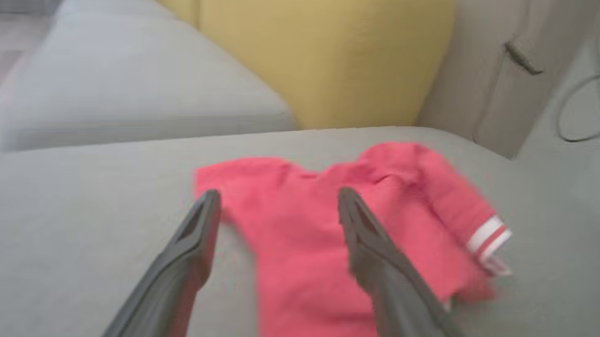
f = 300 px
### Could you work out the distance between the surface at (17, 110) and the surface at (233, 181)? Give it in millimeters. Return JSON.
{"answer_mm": 451}

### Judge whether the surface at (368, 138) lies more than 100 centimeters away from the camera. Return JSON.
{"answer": false}

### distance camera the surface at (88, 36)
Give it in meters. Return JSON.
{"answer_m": 0.810}

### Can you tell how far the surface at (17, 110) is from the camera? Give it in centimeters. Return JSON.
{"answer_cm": 46.1}

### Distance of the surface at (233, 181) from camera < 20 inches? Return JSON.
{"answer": true}

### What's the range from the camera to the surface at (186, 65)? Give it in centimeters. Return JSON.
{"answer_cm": 72.4}

